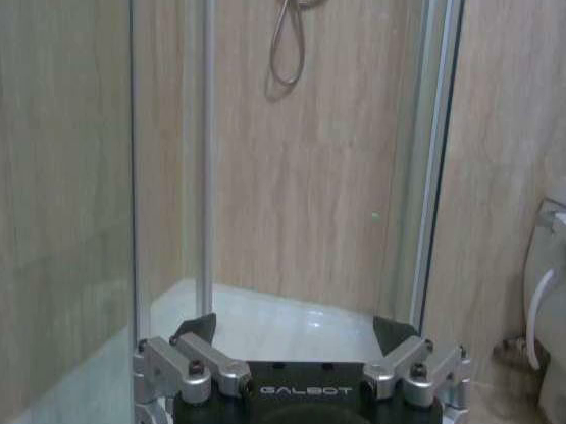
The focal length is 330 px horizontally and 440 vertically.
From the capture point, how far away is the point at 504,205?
1077 mm

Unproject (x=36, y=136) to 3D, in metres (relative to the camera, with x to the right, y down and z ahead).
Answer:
(-0.398, -0.092, 0.533)

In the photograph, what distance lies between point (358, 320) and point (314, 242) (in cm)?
25.6

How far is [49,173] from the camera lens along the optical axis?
55.5cm

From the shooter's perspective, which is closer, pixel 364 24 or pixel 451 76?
pixel 451 76

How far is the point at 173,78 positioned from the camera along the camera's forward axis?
45.70 inches

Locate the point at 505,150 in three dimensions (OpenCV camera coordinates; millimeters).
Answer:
(709, -147, 1062)

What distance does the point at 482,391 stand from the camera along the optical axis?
44.22 inches

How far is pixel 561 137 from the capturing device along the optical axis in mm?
1028

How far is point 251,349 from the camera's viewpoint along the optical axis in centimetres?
105.4

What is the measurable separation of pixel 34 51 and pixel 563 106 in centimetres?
134.2

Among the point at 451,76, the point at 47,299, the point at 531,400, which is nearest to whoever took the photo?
the point at 47,299

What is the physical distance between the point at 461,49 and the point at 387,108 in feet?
0.830

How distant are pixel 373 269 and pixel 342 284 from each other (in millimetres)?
118

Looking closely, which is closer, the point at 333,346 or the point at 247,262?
the point at 333,346

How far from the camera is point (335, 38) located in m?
1.114

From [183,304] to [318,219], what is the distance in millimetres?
542

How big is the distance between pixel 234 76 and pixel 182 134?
9.99 inches

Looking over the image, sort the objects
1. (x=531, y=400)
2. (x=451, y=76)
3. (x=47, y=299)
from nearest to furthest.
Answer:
(x=47, y=299)
(x=451, y=76)
(x=531, y=400)

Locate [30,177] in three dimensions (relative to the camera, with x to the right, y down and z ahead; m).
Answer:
(-0.415, -0.042, 0.542)

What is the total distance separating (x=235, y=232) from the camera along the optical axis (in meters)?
1.255

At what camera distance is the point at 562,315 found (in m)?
0.865
